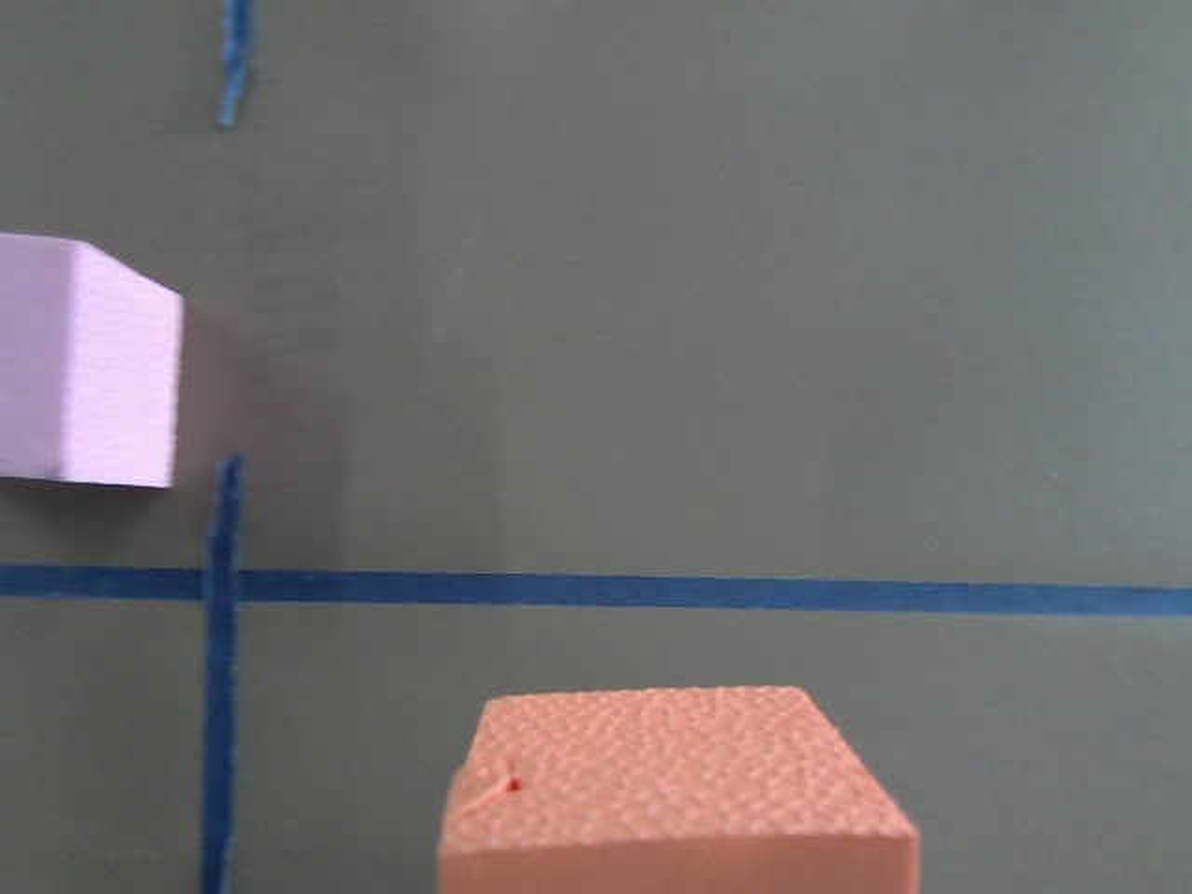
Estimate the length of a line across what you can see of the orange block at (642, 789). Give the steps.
True span ≈ 5.2 cm
Edges: (451, 789), (885, 789)
Apparent span = 885 - 451 = 434 px
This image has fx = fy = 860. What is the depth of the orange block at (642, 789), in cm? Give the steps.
Distance from the camera = focal length × true span / apparent span = 860 × 5.2 / 434 = 10.3 cm
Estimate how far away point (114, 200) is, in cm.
27.3
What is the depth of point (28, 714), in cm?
26.1
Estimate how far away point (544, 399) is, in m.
0.279
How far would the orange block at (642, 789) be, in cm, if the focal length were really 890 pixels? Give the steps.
Distance from the camera = focal length × true span / apparent span = 890 × 5.2 / 434 = 10.7 cm
